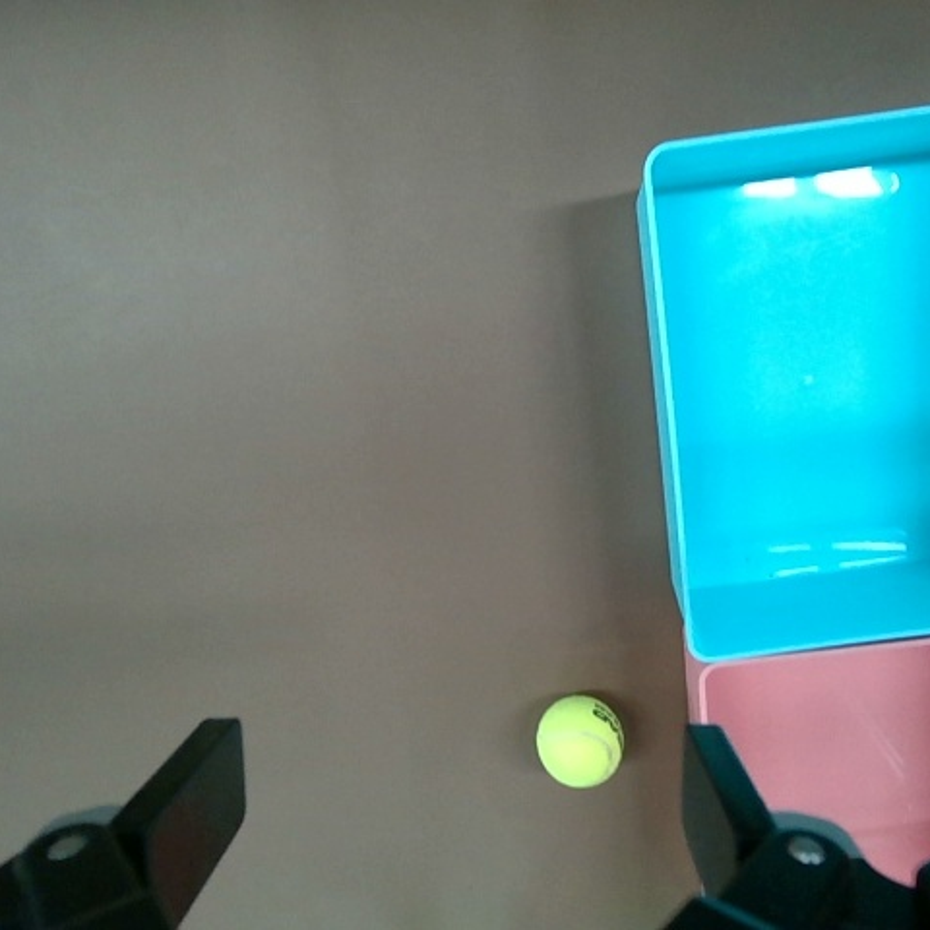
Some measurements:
Operator: what correction lines the end effector up with the ball @ x=578, y=743? horizontal and vertical
Robot: Move 0.056 m to the right and 0.179 m down.
Operator: Would the hand remain short of the ball @ x=578, y=743 following a 0.5 m forward move along its axis?
Robot: No
